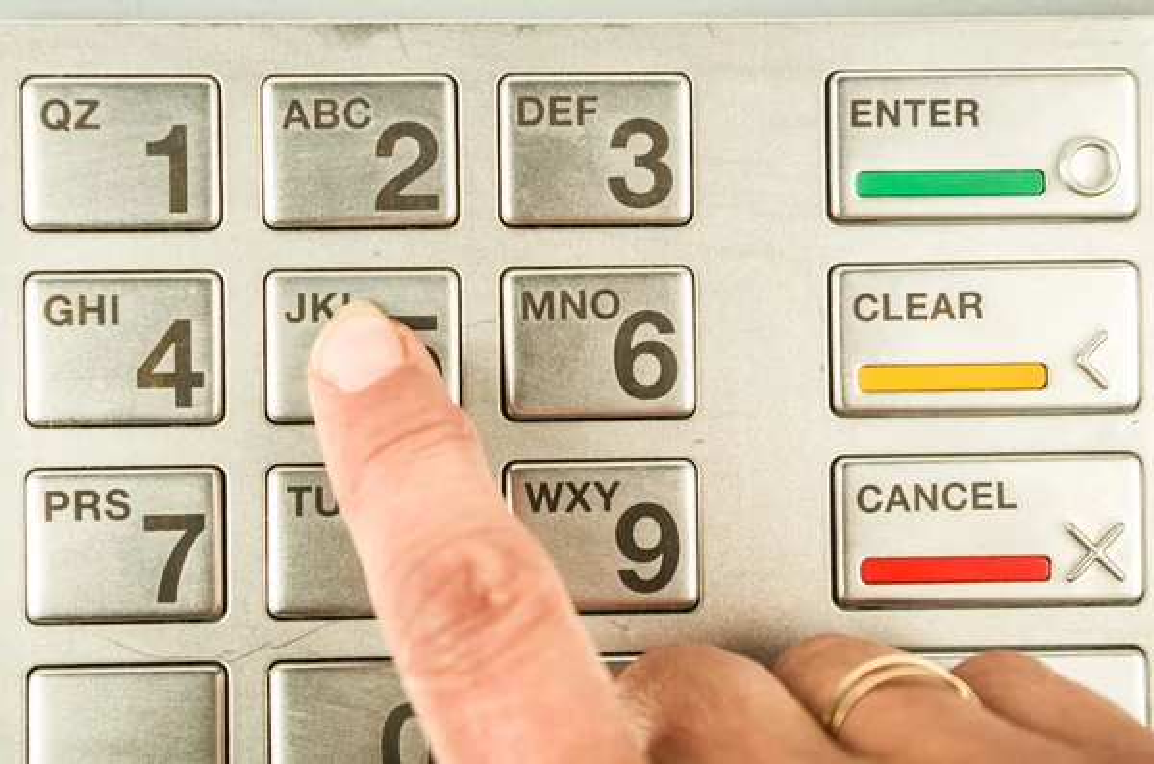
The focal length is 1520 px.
Question: How far should the jaws open to grab the button 4 at (x=124, y=349)?
Answer: 0.022 m

Question: Give me the width of the silver square key at (x=122, y=152), please.
Answer: 0.022 m

Question: how big is the red bar at (x=954, y=570) lengthwise
Answer: 0.021 m

